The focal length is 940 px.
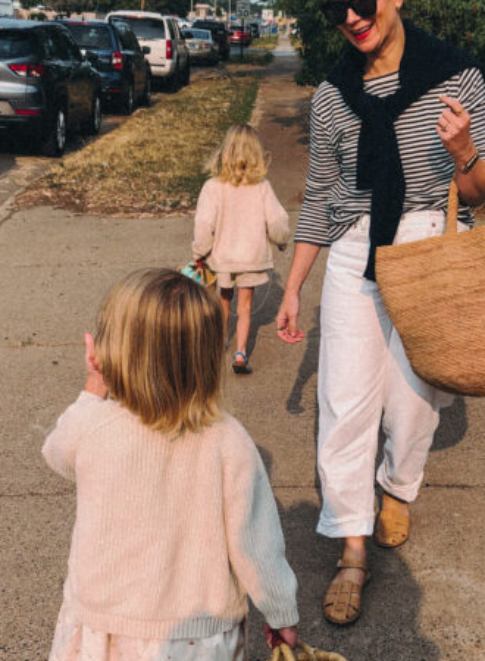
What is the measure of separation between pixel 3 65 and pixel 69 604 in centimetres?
1198

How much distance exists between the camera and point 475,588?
3.26m

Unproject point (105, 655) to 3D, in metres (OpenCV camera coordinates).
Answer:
(-0.29, 0.69, 1.95)

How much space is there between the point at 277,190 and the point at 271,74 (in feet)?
79.8

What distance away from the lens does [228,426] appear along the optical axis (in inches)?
76.4

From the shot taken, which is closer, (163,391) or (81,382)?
(163,391)

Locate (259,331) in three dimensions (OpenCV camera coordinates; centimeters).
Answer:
(11, 1, 644)

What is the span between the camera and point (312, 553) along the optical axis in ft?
11.6

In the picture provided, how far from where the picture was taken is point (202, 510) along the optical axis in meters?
1.91

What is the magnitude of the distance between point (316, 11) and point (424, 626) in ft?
29.6

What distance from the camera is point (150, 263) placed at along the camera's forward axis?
7794 mm

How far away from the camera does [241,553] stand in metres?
1.94

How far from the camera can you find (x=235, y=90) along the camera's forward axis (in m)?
24.9

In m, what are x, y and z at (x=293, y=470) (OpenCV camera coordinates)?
(0.23, 0.64, 4.24)

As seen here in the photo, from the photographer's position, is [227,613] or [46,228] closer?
[227,613]

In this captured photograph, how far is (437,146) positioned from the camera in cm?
312

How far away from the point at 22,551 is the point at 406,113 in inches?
81.9

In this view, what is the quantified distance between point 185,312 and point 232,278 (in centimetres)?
368

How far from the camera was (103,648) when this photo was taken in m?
1.95

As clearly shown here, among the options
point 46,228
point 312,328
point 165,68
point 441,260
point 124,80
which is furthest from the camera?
point 165,68

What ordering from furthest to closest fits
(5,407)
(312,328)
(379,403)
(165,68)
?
(165,68) → (312,328) → (5,407) → (379,403)

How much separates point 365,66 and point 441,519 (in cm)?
178

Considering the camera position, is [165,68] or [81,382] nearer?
[81,382]
